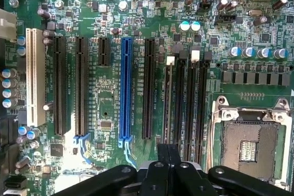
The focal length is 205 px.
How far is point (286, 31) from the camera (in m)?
0.182
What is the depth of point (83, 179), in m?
0.195
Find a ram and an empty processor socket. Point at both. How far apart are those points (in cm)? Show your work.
Ram: pixel (167, 101), depth ≈ 18.9 cm
Empty processor socket: pixel (247, 148), depth ≈ 19.0 cm
Difference across the image ≈ 8.7 cm
Depth difference = 19.0 − 18.9 = 0.1 cm
Distance = √(difference across the image² + depth difference²) = √(8.7² + 0.1²) = 8.7 cm
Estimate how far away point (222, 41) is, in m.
0.184
